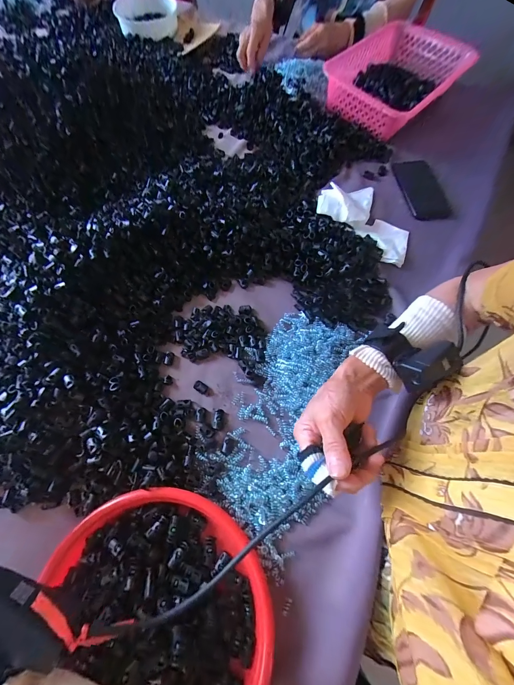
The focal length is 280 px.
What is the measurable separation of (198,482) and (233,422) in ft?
0.280

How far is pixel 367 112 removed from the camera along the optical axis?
57.8 centimetres

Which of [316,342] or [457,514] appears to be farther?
[316,342]

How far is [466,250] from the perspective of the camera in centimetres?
59.0

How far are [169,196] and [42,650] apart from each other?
524 millimetres

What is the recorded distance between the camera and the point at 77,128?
49.4 cm

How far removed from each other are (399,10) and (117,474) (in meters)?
1.272

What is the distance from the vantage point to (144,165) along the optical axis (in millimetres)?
531

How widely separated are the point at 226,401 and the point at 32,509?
0.275 m

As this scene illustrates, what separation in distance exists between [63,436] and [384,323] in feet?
1.579

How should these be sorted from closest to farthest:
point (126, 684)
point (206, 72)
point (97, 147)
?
point (126, 684) < point (97, 147) < point (206, 72)

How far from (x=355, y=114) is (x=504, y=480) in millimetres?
720

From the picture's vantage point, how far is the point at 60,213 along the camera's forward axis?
0.469 metres

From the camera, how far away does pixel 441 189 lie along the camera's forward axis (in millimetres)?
598

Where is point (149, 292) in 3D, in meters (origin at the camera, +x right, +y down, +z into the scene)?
(-0.172, -0.079, 0.436)

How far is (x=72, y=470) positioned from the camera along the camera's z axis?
34.9cm

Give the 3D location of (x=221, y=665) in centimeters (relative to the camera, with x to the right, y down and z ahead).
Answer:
(-3.7, 33.3, 29.5)

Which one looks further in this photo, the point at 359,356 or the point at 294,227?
the point at 294,227

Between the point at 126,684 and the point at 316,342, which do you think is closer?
the point at 126,684

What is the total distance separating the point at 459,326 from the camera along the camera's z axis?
33.5cm

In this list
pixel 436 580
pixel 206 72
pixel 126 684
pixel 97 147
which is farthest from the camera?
pixel 206 72

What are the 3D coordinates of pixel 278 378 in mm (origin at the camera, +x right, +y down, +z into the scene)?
(30, 52, 409)

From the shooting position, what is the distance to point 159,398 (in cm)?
39.6
